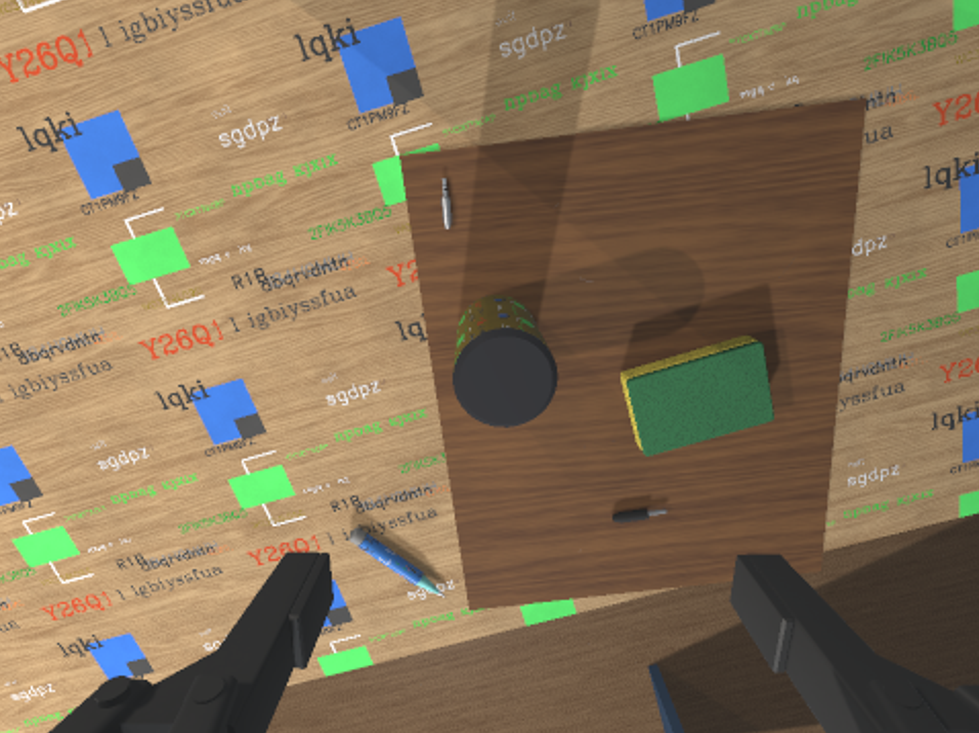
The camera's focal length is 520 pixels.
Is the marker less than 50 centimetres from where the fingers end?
Yes.
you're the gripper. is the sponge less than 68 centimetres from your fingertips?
Yes.
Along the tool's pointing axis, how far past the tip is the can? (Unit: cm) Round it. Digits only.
20
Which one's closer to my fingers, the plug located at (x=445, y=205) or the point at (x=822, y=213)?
plug located at (x=445, y=205)
